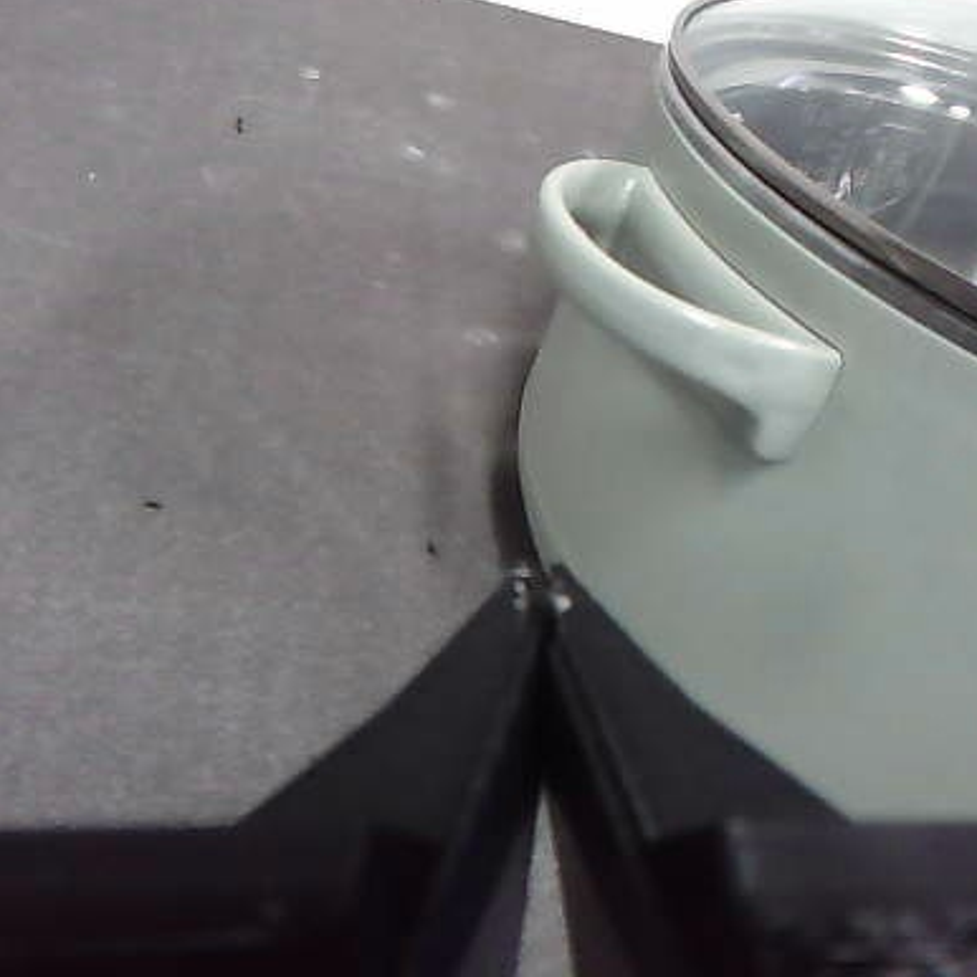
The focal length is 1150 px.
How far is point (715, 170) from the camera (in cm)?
22.0
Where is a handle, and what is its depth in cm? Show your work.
Pixel: (737, 345)
Endpoints: (548, 178), (809, 426)
Apparent span = sqrt((809 - 548)^2 + (426 - 178)^2) = 360 px
Actual span: about 6.8 cm
Depth = focal length * actual span / apparent span = 1150 * 6.8 / 360 = 21.7 cm
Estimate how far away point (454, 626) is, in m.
0.290
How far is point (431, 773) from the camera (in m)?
0.085
